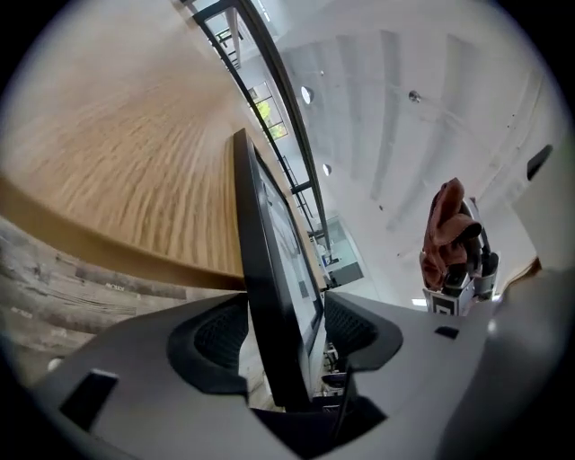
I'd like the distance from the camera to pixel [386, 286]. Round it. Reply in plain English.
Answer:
4.6 metres, roughly.
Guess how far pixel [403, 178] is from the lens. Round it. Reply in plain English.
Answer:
I'd say 3.1 metres.
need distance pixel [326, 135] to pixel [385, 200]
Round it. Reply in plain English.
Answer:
About 4.3 metres apart.
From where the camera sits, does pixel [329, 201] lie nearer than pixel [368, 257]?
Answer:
No
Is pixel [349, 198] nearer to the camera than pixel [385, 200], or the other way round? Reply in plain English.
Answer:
Pixel [385, 200] is closest.
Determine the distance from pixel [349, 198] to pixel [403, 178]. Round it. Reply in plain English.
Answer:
3.1 metres
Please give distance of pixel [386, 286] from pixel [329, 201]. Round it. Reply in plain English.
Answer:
The distance is about 4.7 metres.
